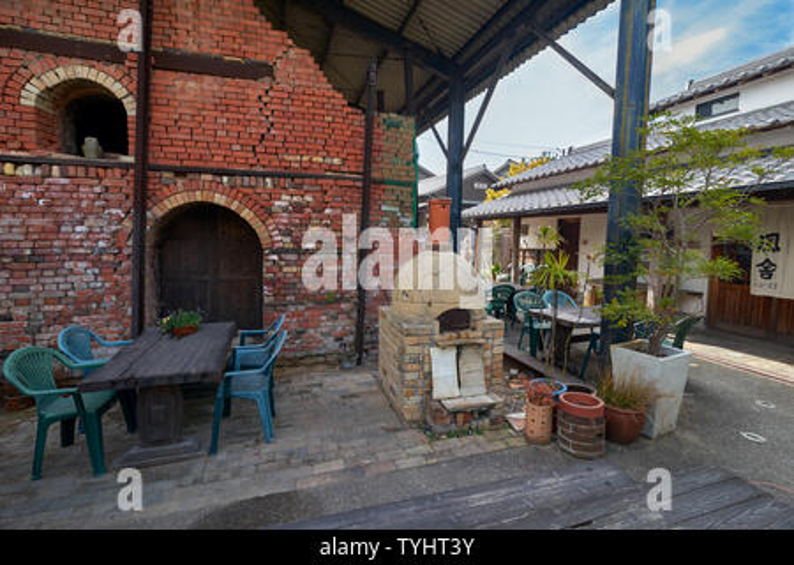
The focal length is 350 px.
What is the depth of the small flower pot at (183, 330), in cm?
377.4
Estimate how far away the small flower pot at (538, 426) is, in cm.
319.3
